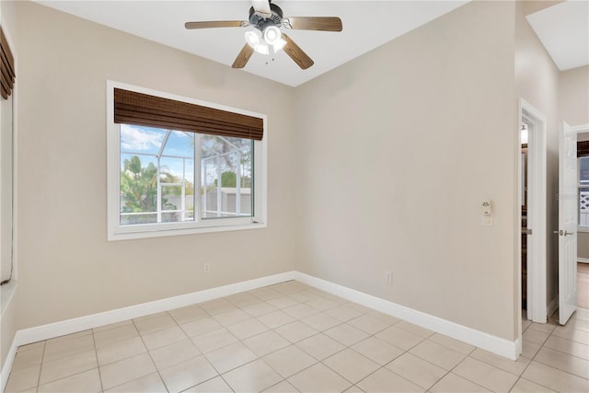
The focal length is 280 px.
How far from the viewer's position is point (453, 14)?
2.47 m

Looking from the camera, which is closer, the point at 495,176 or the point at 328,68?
the point at 495,176

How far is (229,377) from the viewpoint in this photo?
196 centimetres

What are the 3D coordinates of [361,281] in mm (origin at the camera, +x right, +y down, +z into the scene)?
(775, 983, 3285)

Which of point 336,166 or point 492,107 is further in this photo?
point 336,166

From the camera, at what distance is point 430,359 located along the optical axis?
85.6 inches

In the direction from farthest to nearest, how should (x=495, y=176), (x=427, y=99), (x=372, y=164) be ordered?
(x=372, y=164) > (x=427, y=99) > (x=495, y=176)

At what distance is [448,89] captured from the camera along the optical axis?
252 centimetres

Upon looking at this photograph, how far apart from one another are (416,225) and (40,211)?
3393 mm

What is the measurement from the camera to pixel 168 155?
3350 mm

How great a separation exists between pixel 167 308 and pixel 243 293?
91 centimetres

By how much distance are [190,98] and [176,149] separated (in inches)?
24.8

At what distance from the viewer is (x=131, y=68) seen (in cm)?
287

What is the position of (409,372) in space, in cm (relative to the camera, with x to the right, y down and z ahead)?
(82, 125, 202)

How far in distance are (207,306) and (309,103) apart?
2931mm

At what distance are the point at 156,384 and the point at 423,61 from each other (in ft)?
11.3

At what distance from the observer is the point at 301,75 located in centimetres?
383

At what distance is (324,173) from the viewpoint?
376cm

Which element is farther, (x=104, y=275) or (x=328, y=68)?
(x=328, y=68)

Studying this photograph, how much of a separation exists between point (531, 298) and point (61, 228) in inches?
178

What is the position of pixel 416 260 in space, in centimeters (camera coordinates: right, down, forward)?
(119, 62, 276)

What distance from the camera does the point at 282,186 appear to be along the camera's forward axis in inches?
163

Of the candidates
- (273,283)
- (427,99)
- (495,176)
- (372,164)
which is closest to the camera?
(495,176)
